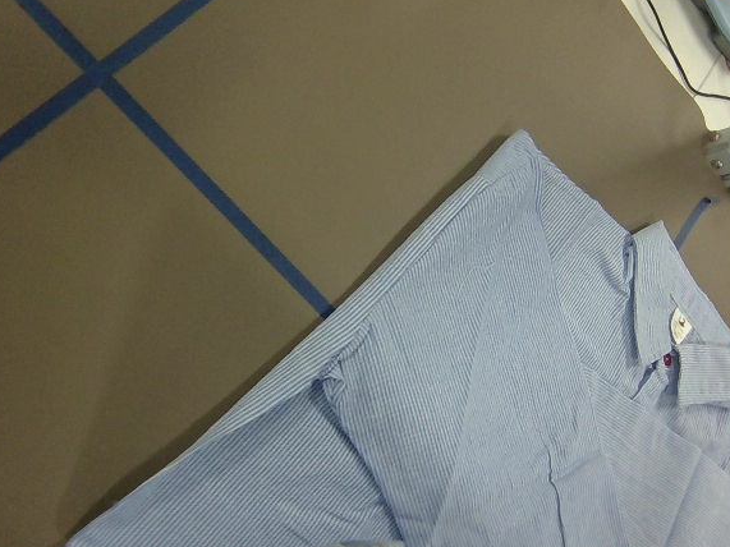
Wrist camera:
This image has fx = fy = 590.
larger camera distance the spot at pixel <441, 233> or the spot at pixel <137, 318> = the spot at pixel <441, 233>
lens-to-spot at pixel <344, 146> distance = 38.4cm
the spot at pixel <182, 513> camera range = 31.2cm
